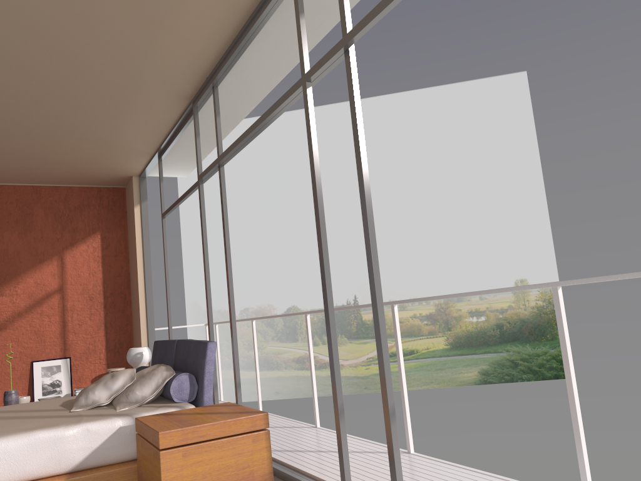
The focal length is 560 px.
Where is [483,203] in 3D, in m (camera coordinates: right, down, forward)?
(6.79, -1.52, 23.10)

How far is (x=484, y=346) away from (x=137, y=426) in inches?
830

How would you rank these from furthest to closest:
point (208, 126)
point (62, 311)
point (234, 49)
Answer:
point (62, 311)
point (208, 126)
point (234, 49)

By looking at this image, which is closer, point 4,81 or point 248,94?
point 4,81

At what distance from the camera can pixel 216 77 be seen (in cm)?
464

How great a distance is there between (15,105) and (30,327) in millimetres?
3368

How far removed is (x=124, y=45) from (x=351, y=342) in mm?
20443

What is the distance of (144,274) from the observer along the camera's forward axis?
24.2 feet

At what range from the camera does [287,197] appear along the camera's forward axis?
2484 centimetres

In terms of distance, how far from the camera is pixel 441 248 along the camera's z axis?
23232 millimetres

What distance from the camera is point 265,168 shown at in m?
25.2

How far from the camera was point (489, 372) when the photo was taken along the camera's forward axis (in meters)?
22.3

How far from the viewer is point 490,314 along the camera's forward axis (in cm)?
2256

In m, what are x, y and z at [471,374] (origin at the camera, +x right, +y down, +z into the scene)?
(6.09, 5.40, 22.44)

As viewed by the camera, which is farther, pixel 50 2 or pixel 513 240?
pixel 513 240

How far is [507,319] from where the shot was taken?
22.4m

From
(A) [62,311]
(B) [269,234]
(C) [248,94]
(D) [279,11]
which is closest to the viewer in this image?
(D) [279,11]

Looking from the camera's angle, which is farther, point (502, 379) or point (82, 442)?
point (502, 379)

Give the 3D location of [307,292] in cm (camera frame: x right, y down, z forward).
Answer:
(-56, 227, 2415)

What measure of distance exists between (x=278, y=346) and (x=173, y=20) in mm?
21219

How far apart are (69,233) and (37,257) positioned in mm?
506

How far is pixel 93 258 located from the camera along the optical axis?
7.68m

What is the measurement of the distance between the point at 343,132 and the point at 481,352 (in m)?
11.0
